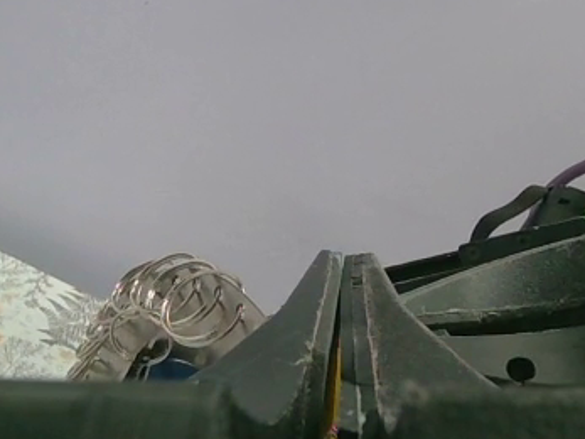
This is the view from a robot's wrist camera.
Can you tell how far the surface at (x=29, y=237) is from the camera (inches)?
37.6 inches.

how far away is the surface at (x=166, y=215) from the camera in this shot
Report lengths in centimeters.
89.3 centimeters.

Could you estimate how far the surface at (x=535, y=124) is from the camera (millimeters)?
740 millimeters.

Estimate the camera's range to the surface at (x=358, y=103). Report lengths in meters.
0.786 meters.

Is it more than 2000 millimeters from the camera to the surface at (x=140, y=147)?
Nope.

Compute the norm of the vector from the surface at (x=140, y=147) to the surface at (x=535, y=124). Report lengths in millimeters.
499 millimeters.

